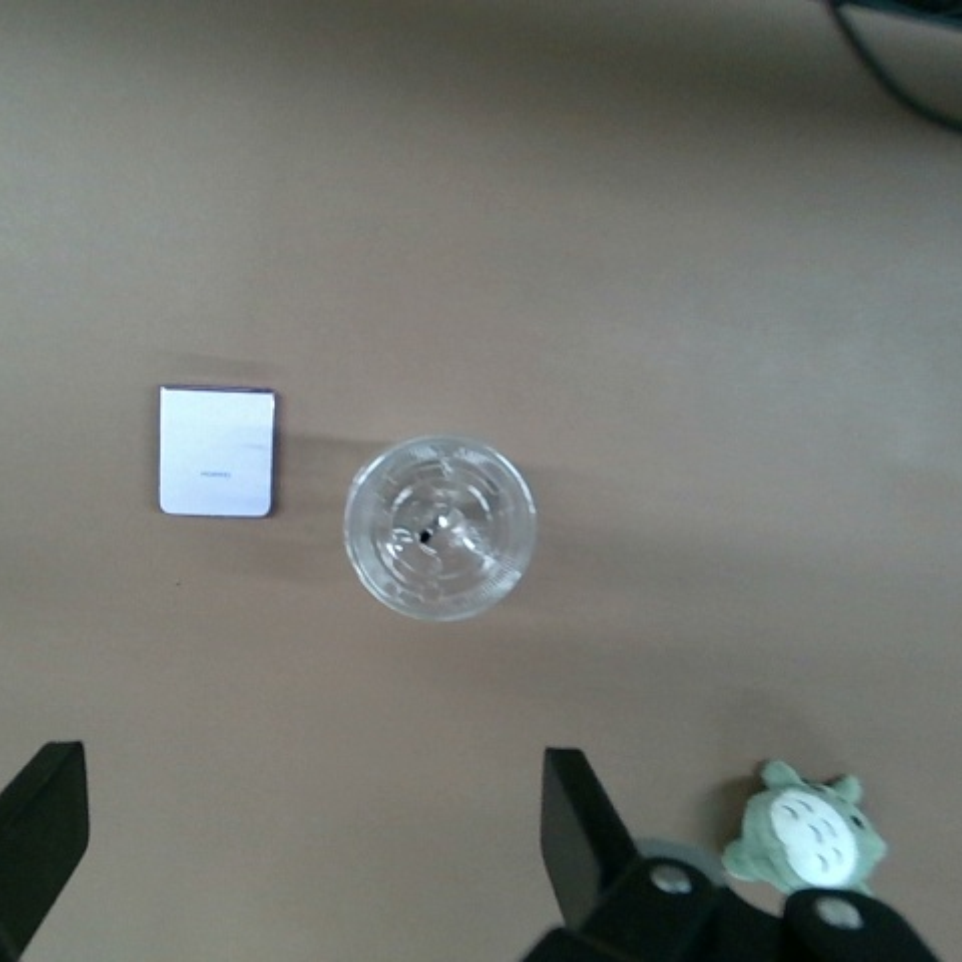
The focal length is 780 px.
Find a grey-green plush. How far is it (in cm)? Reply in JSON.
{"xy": [810, 826], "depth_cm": 53.9}
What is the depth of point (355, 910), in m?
0.59
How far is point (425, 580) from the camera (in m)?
0.41
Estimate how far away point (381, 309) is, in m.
0.53
